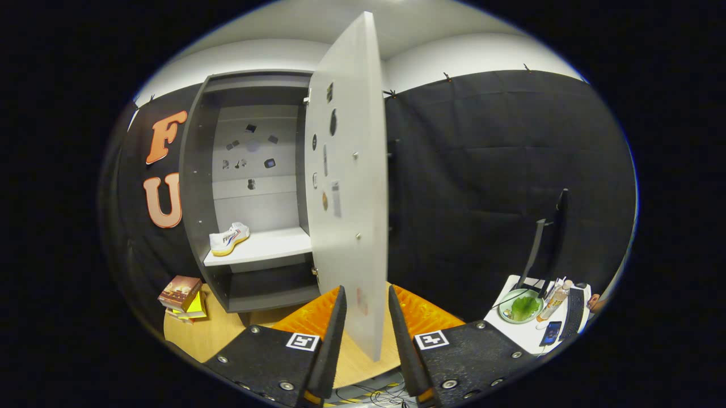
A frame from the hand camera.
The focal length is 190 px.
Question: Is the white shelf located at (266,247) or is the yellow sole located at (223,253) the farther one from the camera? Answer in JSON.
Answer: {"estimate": "white shelf"}

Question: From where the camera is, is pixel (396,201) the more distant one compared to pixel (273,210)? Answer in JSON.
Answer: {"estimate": true}

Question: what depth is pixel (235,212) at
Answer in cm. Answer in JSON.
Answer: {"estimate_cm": 56.3}

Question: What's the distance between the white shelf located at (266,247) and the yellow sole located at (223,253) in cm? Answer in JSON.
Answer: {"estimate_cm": 13.2}

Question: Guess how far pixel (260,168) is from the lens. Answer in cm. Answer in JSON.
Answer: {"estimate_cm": 59.3}

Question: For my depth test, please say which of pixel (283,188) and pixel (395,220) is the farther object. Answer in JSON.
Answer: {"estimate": "pixel (395,220)"}

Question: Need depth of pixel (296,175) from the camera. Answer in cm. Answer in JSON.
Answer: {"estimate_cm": 65.2}

